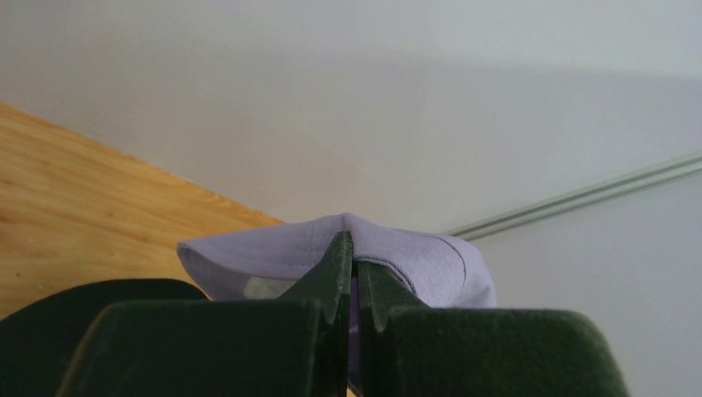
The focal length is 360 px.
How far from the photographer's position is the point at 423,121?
49.9 cm

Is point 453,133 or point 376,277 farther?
point 453,133

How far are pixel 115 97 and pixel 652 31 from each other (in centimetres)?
62.1

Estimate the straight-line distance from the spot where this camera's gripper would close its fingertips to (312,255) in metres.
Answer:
0.021

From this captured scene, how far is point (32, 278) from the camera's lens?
0.383 meters

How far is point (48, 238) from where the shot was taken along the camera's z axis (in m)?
0.406

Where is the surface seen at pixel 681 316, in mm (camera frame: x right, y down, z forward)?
(524, 185, 571)

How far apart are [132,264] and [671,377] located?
82.0 centimetres

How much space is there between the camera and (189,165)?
548mm

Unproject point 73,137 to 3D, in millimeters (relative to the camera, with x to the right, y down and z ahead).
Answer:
(-372, -84, 462)

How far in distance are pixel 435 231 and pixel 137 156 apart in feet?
2.003

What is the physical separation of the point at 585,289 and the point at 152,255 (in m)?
0.738

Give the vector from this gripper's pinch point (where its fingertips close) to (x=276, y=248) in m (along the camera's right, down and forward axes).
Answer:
(-0.037, 0.003, 0.017)

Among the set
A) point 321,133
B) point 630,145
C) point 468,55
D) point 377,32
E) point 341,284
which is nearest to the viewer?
point 341,284

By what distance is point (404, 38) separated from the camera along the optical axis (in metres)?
0.380

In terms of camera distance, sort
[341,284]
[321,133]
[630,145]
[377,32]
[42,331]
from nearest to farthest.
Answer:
[341,284], [42,331], [377,32], [321,133], [630,145]

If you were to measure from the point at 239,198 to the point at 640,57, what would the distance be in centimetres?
61.7

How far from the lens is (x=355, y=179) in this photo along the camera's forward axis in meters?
0.617

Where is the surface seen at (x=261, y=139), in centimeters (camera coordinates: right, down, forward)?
(-13.7, -8.9, 50.8)

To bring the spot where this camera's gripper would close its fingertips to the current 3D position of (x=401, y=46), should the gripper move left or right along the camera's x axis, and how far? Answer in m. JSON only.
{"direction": "right", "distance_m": 0.049}

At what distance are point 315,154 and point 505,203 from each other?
41.9cm

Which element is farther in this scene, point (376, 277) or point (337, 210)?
point (337, 210)

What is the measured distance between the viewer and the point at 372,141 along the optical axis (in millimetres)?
531

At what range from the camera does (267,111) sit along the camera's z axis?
0.460 metres

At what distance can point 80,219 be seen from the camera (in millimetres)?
438

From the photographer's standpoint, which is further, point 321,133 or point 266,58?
point 321,133

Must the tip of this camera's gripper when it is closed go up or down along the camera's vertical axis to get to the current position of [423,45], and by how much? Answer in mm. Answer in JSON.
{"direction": "up", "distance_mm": 190}
